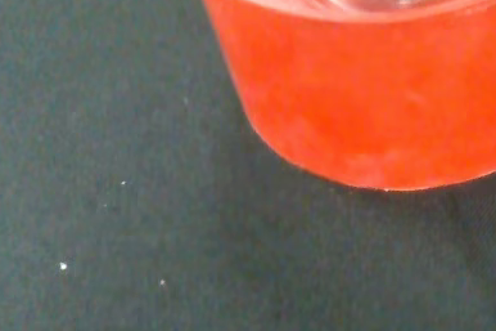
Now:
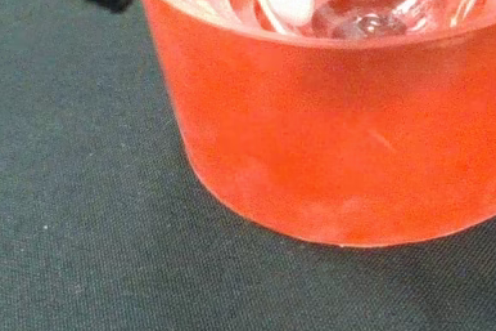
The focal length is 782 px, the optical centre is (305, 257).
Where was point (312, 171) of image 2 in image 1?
[355, 128]
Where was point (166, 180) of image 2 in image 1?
[225, 134]
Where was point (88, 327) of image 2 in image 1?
[166, 274]
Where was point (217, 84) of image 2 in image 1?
[264, 55]
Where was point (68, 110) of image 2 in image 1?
[133, 67]
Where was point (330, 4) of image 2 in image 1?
out of view
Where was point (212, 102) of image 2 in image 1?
[261, 69]
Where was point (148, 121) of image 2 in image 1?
[206, 75]
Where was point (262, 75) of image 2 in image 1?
[303, 48]
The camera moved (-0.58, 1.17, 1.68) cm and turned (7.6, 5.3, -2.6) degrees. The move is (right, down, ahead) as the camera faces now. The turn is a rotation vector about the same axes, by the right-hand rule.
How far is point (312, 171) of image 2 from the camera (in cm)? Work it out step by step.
Match in image 1: (355, 128)
Lens distortion: small
Without the rotation = (355, 128) rotated by (-7.6, -5.3, 2.6) degrees = (286, 234)
Parallax in y = 234 - 171 = 63 px
Pixels from centre = 234 - 257 = -23 px
Depth = (focal length × move down - pixels from centre × move ahead) / parallax = (782 × 1.17 - (-23) × 1.68) / 63 = (914.94 - (-38.64)) / 63 = 953.58 / 63 = 15.1 cm
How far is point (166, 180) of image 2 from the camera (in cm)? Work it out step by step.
Match in image 1: (225, 134)
Lens distortion: small
Without the rotation = (225, 134) rotated by (-7.6, -5.3, 2.6) degrees = (156, 233)
Parallax in y = 233 - 180 = 53 px
Pixels from centre = 233 - 257 = -24 px
Depth = (focal length × move down - pixels from centre × move ahead) / parallax = (782 × 1.17 - (-24) × 1.68) / 53 = (914.94 - (-40.32)) / 53 = 955.26 / 53 = 18.0 cm
